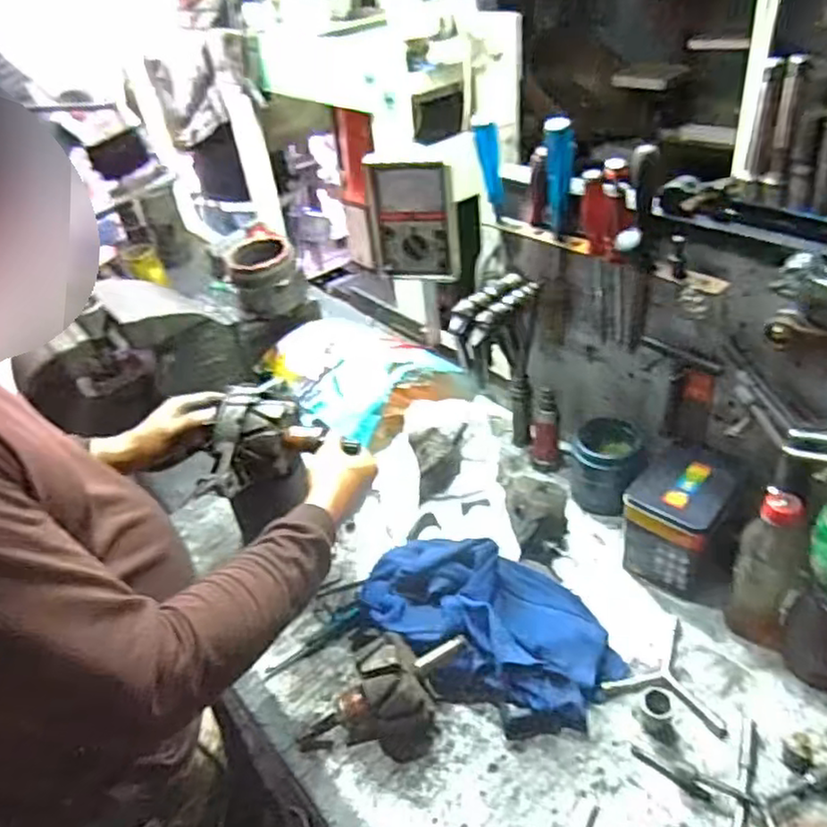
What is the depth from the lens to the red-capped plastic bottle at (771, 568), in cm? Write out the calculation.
Opposite edges: (790, 492), (747, 641)
Physical span parallel to the image plane ≈ 16.1 cm
Span in the image = √((790 - 747)² + (641 - 492)²) = 155 px
Focal length ≈ 670 px
Depth = focal length · physical span / span in the image = 670 · 16.1 / 155 = 69.6 cm
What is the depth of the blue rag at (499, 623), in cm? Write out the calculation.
Opposite edges: (372, 569), (587, 730)
Physical span parallel to the image plane ≈ 30.0 cm
Span in the image = √((587 - 372)² + (730 - 569)²) = 269 px
Depth = focal length · physical span / span in the image = 670 · 30.0 / 269 = 74.7 cm
